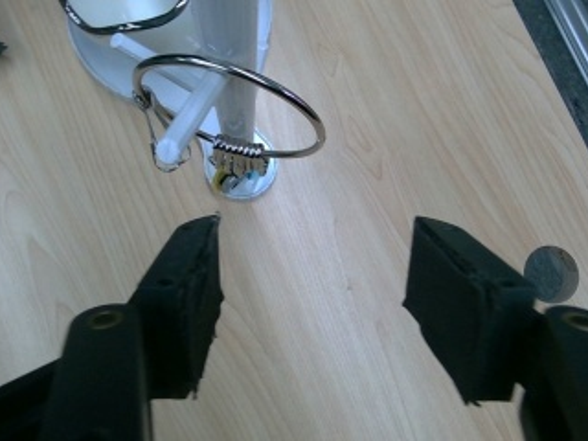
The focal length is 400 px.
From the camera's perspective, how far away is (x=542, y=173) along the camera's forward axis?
0.36m

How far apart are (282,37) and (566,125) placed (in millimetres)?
269

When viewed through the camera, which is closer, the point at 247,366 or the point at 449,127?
the point at 247,366

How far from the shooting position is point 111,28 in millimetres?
248

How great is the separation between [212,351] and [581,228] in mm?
336

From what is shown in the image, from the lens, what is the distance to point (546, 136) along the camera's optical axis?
1.198 ft

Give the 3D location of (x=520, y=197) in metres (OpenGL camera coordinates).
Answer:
(0.199, 0.020, -0.356)

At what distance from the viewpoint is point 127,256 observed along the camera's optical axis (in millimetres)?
310

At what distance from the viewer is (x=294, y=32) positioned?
0.35m

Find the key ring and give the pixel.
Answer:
[230, 105]

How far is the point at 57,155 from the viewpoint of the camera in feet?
1.02

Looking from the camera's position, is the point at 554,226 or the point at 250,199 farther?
the point at 554,226

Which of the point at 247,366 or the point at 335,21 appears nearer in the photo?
the point at 247,366

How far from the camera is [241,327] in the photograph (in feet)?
1.04

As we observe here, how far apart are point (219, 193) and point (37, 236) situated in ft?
0.48

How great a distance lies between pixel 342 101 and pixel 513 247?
0.636 ft

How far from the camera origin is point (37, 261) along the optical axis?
30.2 centimetres

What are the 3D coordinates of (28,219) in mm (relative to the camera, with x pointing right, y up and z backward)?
(-208, 1, -304)
